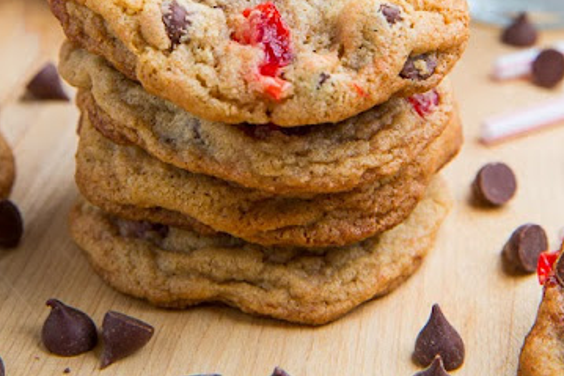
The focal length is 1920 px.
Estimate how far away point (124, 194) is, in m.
0.342
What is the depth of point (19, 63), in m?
0.432
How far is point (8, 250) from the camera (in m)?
0.365
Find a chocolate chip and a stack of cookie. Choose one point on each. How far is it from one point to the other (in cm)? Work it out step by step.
Chocolate chip: at (439, 342), depth ≈ 33.4 cm
Stack of cookie: at (261, 90), depth ≈ 32.2 cm
Offset in the image plane ≈ 5.4 cm
Depth offset = 33.4 - 32.2 = 1.2 cm
Straight-line distance = sqrt(offset in the image plane^2 + depth offset^2) = sqrt(5.4^2 + 1.2^2) = 5.5 cm
